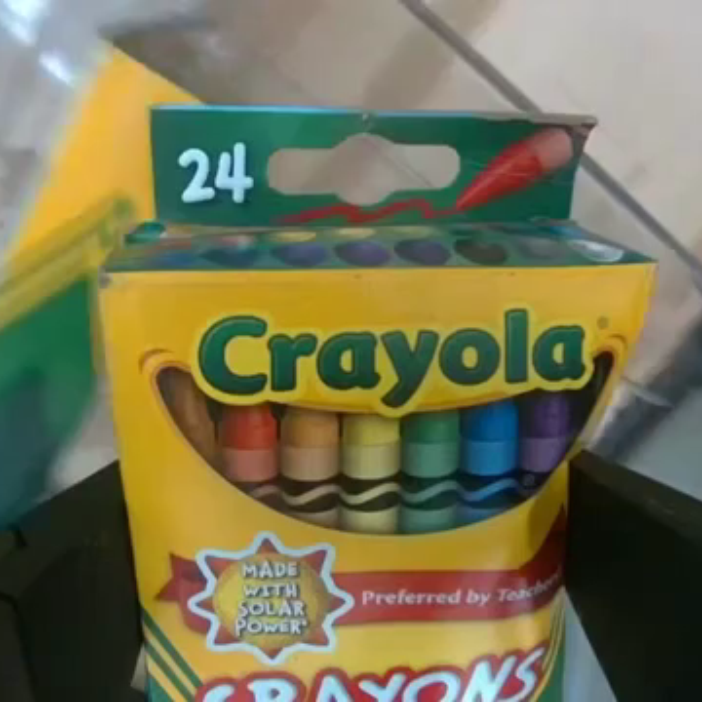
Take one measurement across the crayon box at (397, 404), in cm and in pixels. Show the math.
Physical span ≈ 5.9 cm
Opposite edges: (114, 404), (601, 404)
Apparent span = 601 - 114 = 487 px
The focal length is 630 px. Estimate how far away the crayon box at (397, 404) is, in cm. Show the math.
Distance from the camera = focal length * physical span / apparent span = 630 * 5.9 / 487 = 7.6 cm
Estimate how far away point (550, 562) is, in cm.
8.4
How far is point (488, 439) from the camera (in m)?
0.077
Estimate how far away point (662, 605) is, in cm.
7.4
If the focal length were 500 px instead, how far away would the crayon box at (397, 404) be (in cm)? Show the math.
Distance from the camera = focal length * physical span / apparent span = 500 * 5.9 / 487 = 6.1 cm
